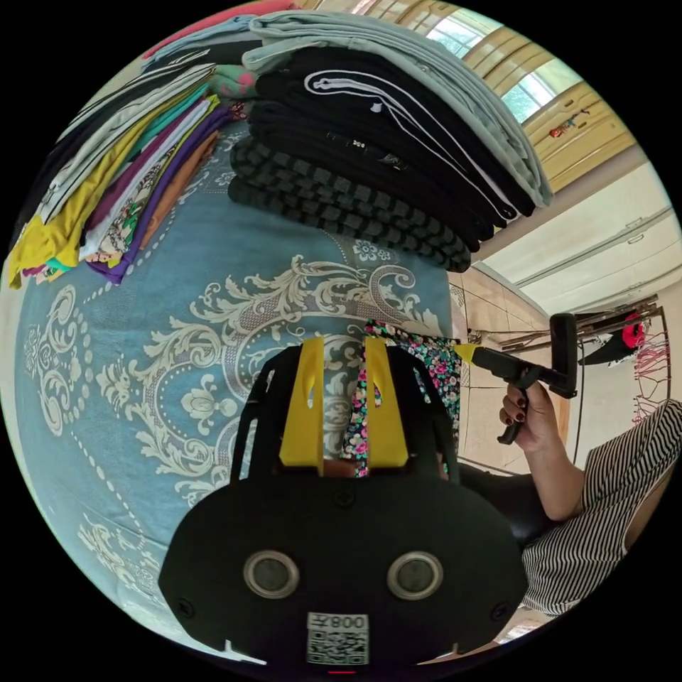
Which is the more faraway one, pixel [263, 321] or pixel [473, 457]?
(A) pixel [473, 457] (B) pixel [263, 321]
(A)
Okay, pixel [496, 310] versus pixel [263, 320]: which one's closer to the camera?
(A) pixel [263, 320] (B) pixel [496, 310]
(A)
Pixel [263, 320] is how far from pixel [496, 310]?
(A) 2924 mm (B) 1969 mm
(B)
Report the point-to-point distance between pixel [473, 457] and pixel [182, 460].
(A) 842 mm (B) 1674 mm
(B)
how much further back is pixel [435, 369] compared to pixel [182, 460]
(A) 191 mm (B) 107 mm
(B)
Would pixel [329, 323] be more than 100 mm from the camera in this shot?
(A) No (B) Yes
(B)
